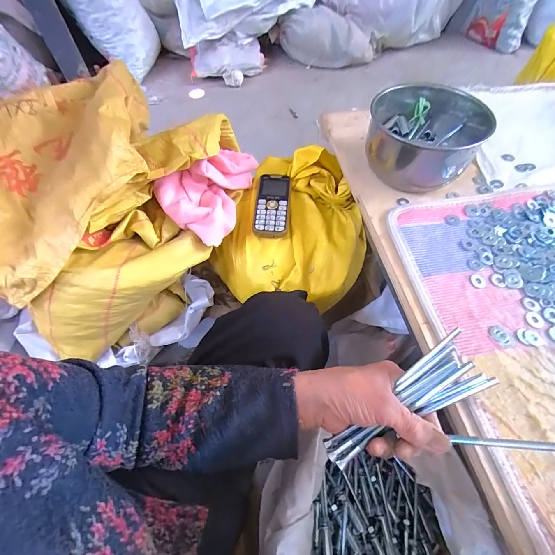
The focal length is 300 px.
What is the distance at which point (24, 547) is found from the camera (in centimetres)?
16.7

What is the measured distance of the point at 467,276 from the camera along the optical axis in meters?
0.38

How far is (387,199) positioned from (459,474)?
0.37 meters

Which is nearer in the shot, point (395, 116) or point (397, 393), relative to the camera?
point (397, 393)

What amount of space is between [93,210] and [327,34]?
2.23 m

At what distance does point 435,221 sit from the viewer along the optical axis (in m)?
0.43

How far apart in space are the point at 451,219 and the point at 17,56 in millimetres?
1781

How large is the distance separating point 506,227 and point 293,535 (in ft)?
1.59

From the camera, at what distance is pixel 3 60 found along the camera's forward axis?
123.4cm

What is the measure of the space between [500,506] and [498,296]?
0.22m

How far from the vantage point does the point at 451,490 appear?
353 mm

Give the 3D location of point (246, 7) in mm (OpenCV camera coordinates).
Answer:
(-173, -1521, 1687)

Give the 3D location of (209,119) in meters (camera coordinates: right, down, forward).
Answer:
(-0.108, -0.253, 0.477)

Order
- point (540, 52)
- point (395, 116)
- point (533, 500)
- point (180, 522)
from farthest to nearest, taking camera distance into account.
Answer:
point (540, 52) → point (395, 116) → point (180, 522) → point (533, 500)

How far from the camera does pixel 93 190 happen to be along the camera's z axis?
36.9 centimetres

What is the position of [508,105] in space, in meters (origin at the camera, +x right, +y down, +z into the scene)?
(0.467, -0.348, 0.605)

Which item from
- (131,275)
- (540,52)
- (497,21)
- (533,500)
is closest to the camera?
(533,500)

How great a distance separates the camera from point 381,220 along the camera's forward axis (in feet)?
1.41

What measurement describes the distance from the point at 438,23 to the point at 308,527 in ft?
9.15

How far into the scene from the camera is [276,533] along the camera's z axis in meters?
0.36

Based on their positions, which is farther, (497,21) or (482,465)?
(497,21)

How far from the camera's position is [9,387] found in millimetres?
207

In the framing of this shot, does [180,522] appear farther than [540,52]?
No
